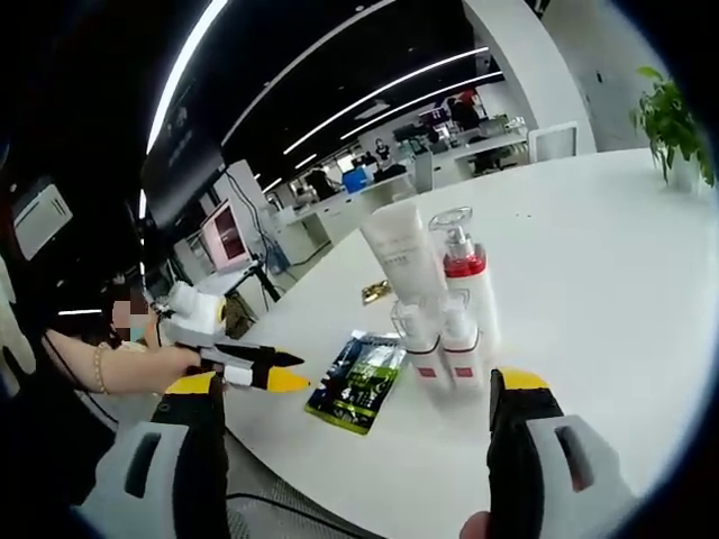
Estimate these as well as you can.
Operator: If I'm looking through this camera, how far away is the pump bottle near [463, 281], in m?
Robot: 0.19
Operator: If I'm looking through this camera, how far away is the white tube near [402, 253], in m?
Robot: 0.21
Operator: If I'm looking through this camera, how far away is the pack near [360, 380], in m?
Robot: 0.29
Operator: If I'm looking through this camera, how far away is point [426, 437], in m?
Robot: 0.18
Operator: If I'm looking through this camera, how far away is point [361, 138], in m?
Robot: 4.86
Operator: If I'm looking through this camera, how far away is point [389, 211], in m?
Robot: 0.20
